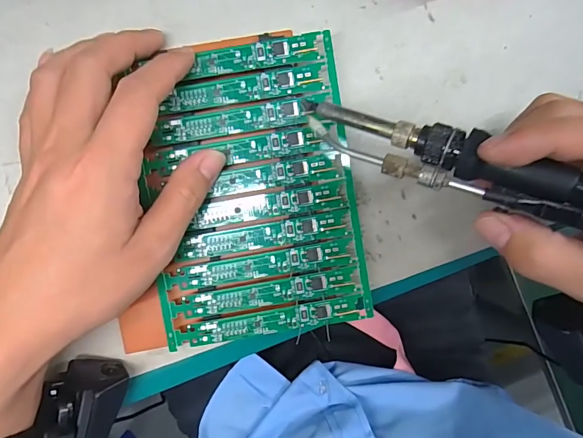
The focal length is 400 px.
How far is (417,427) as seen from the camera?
13.42 inches

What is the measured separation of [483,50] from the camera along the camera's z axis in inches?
9.78

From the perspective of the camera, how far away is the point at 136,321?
0.805 feet

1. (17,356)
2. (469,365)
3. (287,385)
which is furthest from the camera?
(469,365)

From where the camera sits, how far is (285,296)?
0.237 m

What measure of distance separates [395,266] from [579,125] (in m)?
0.126

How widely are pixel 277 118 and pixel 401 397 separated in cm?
28.3

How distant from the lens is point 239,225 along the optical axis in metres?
0.236

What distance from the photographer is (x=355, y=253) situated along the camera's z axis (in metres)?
0.236

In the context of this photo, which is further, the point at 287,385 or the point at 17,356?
the point at 287,385

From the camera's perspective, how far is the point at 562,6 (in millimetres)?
247

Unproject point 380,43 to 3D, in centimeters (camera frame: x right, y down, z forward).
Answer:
(5.4, -10.7, 24.5)

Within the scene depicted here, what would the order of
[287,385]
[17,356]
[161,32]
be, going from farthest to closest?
[287,385], [161,32], [17,356]

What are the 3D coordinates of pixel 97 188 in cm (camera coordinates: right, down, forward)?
(-8.5, -1.3, 17.8)

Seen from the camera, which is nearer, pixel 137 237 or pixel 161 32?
pixel 137 237

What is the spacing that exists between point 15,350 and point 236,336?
108 millimetres

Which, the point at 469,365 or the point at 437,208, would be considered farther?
the point at 469,365

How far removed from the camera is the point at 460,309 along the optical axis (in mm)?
459

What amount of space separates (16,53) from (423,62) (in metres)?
0.240

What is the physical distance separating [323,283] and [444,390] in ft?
0.693

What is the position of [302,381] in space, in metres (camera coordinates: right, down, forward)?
(0.011, 0.162, 0.402)

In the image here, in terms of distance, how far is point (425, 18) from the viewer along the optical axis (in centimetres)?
24.5

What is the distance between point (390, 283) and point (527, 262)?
9.2 cm
